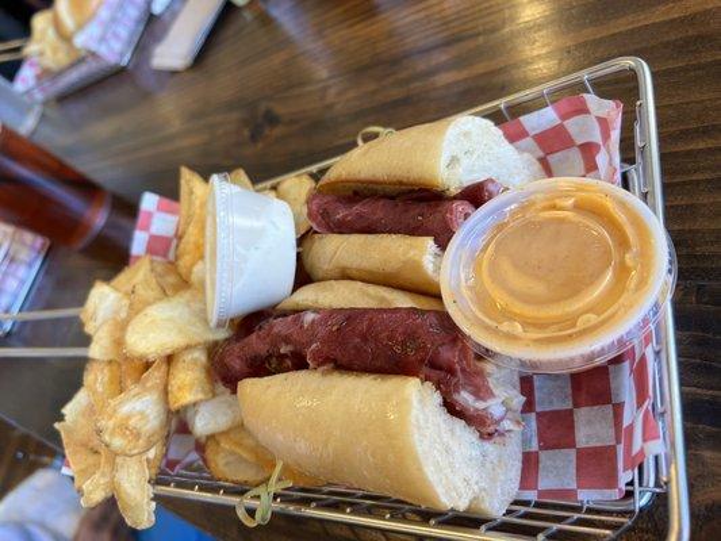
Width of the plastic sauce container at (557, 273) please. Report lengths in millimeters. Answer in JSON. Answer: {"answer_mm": 75}
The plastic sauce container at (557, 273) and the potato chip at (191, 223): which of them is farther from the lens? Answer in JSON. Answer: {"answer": "potato chip"}
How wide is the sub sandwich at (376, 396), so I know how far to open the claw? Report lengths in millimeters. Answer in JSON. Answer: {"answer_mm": 73}
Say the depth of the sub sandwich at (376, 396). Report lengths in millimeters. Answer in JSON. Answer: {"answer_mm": 344}
